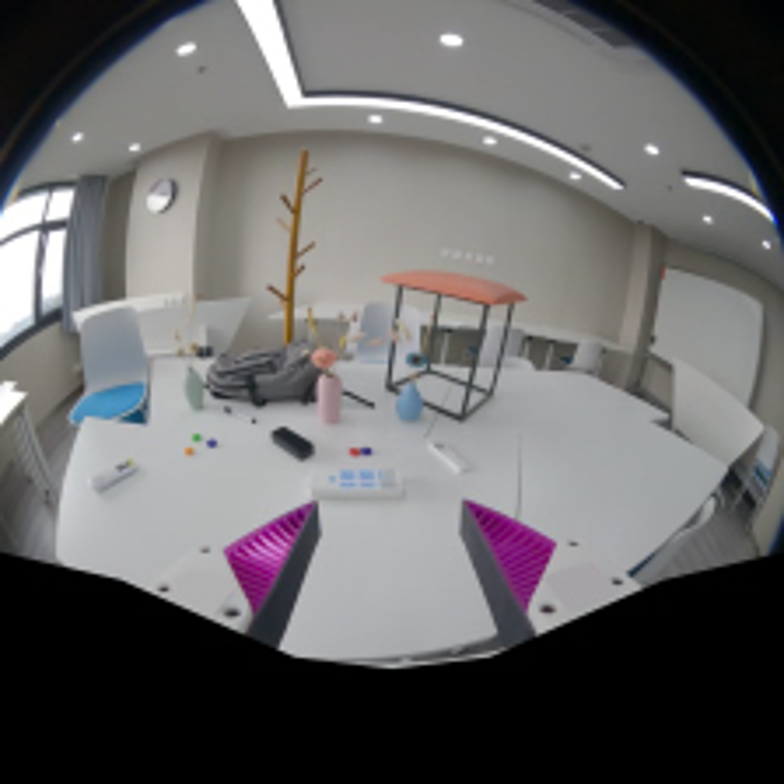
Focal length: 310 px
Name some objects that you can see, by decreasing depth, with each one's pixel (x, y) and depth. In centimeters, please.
1. white chair: [586, 358]; 298.7 cm
2. white chair: [491, 341]; 262.4 cm
3. wooden coat rack: [302, 183]; 122.4 cm
4. gray backpack: [257, 376]; 100.1 cm
5. blue vase: [407, 404]; 99.7 cm
6. pink vase: [330, 390]; 91.4 cm
7. green vase: [194, 386]; 87.4 cm
8. white remote control: [446, 453]; 85.3 cm
9. black rectangular case: [285, 439]; 79.8 cm
10. white remote control: [376, 484]; 67.6 cm

